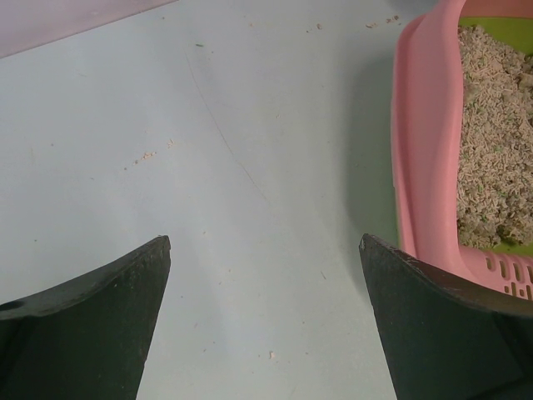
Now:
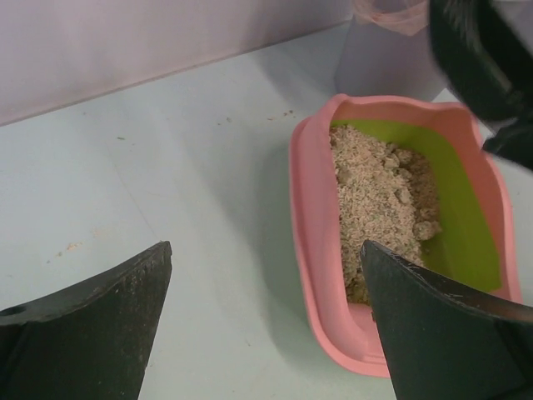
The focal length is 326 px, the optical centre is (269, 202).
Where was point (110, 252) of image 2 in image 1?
[183, 163]
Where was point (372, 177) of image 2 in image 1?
[501, 98]
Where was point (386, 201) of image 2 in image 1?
[516, 129]
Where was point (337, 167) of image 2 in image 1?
hidden
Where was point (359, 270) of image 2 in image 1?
[467, 211]
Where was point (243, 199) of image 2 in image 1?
[330, 118]
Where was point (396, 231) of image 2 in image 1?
[523, 168]
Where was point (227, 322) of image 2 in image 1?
[302, 251]
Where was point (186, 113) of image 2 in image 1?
[270, 19]
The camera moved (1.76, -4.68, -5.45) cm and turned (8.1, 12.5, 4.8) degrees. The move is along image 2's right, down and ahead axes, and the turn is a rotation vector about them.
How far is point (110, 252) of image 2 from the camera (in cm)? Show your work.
Same point in image 1: (183, 163)
Lens distortion: small
Corrected for the turn = (183, 163) rotated by (-8.1, -12.5, -4.8) degrees = (100, 219)
Disparity in y = 219 - 252 = -33 px
Pixels from centre = 219 - 202 = 17 px
Depth = (focal length * move down - pixels from centre * move ahead) / disparity = (326 * (-4.68) - 17 * (-5.45)) / (-33) = (-1525.68 - (-92.65)) / (-33) = -1433.03 / (-33) = 43.4 cm
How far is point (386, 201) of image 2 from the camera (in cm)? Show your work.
Same point in image 1: (516, 129)
Lens distortion: small
Corrected for the turn = (516, 129) rotated by (-8.1, -12.5, -4.8) degrees = (411, 167)
Disparity in y = 167 - 201 = -34 px
Pixels from centre = 167 - 202 = -35 px
Depth = (focal length * move down - pixels from centre * move ahead) / disparity = (326 * (-4.68) - (-35) * (-5.45)) / (-34) = (-1525.68 - 190.75) / (-34) = -1716.43 / (-34) = 50.5 cm
